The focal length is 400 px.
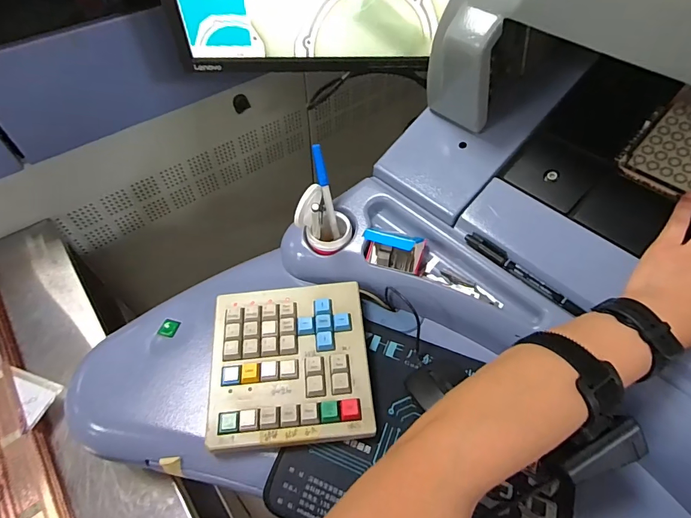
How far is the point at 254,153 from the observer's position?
91.5 centimetres

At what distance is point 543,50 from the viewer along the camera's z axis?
443mm

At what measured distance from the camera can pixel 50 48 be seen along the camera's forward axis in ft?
1.685

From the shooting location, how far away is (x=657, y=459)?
0.353 metres

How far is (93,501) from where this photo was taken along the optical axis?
44.8cm

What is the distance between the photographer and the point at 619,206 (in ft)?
1.306

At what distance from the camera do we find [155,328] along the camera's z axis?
1.510ft

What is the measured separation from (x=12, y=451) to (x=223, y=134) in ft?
2.027

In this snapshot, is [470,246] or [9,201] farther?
[9,201]

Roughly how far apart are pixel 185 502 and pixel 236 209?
67.3 centimetres

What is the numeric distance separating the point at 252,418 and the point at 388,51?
1.609ft

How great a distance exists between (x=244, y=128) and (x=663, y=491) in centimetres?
85.4

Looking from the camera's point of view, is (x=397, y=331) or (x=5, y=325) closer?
(x=397, y=331)

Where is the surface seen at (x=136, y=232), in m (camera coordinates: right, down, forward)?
(-0.447, -0.056, 0.852)

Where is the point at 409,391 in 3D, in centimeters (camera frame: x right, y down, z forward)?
(6.4, 13.1, 39.4)

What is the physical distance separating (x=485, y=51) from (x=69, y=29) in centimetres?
52.0

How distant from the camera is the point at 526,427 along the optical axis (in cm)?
24.6

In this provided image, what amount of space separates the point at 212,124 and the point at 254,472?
2.127 feet

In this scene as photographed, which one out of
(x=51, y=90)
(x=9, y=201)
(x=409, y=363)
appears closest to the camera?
(x=409, y=363)

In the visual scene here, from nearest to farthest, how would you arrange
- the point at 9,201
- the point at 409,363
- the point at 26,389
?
the point at 409,363
the point at 26,389
the point at 9,201

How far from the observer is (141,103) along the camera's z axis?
2.014ft

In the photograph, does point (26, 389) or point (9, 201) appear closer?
point (26, 389)

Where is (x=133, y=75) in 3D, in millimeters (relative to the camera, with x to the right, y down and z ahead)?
(-311, -270, 584)
